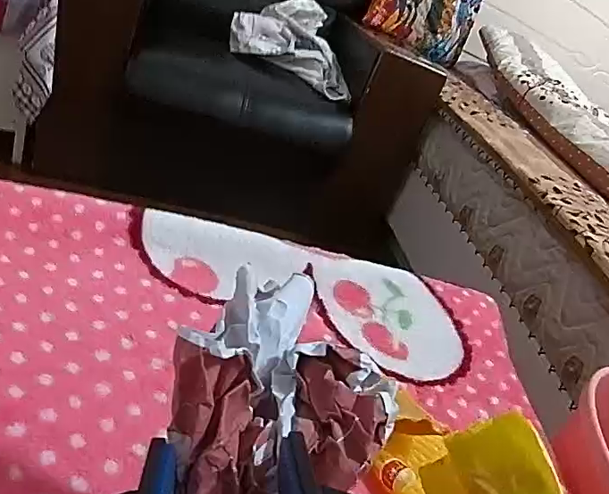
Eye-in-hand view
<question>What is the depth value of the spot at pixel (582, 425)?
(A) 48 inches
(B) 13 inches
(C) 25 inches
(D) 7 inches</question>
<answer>(B) 13 inches</answer>
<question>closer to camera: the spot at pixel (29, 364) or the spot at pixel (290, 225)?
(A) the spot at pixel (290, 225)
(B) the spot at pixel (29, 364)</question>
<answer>(B) the spot at pixel (29, 364)</answer>
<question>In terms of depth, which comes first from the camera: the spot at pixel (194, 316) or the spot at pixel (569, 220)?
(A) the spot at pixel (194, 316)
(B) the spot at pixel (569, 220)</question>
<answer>(A) the spot at pixel (194, 316)</answer>
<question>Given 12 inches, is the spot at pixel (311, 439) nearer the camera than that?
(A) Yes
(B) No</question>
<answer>(A) Yes</answer>
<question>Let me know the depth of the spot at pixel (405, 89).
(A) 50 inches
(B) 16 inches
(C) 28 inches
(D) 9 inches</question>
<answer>(A) 50 inches</answer>
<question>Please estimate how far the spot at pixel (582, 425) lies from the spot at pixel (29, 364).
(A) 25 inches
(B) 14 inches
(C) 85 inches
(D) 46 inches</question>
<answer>(B) 14 inches</answer>
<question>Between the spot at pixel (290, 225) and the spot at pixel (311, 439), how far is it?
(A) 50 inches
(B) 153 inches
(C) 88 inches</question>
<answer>(A) 50 inches</answer>
